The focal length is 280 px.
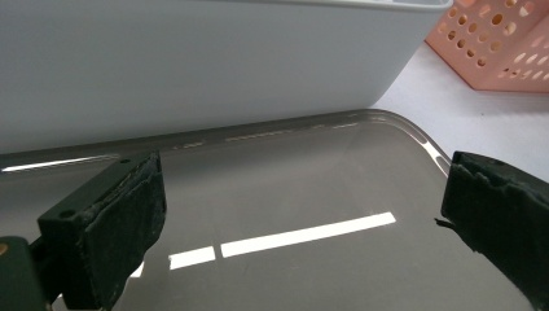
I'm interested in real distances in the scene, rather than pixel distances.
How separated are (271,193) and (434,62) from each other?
247 mm

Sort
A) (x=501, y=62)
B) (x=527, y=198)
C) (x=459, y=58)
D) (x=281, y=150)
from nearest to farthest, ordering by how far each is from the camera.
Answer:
1. (x=527, y=198)
2. (x=281, y=150)
3. (x=501, y=62)
4. (x=459, y=58)

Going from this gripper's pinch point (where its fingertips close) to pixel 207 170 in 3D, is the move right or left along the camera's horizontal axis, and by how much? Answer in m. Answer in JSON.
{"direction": "left", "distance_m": 0.043}

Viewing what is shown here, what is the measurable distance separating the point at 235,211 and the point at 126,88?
0.225 feet

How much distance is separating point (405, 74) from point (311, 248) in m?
0.202

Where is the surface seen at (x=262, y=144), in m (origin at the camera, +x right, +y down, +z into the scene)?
(-0.007, -0.006, 0.157)

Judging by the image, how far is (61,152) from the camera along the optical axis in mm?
124

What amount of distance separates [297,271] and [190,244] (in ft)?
0.150

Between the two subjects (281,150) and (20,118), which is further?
(281,150)

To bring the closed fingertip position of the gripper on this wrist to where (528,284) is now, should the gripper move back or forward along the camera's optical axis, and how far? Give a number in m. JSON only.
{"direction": "back", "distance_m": 0.046}

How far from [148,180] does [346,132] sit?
131mm

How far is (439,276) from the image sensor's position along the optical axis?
0.432 ft

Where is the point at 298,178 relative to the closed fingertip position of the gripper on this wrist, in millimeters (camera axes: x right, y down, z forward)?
(3, 10, 37)

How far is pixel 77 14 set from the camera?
8.5cm

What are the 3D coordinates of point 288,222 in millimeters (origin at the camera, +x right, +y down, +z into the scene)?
(6, 31, 131)

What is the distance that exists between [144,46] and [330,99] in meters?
0.108

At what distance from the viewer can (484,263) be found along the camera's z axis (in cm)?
14.2

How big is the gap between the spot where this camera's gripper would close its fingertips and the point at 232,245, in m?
0.046

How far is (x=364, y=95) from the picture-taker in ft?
0.604

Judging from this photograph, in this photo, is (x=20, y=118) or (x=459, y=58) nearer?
(x=20, y=118)

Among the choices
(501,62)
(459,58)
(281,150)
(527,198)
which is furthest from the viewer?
(459,58)

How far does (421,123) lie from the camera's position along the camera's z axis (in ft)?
0.695

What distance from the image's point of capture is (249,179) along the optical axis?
141 millimetres

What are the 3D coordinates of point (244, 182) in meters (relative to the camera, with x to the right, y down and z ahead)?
(-0.015, 0.013, 0.139)

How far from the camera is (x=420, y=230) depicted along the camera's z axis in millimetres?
146

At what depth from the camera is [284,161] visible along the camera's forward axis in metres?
0.153

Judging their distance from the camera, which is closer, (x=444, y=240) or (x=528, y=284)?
(x=528, y=284)
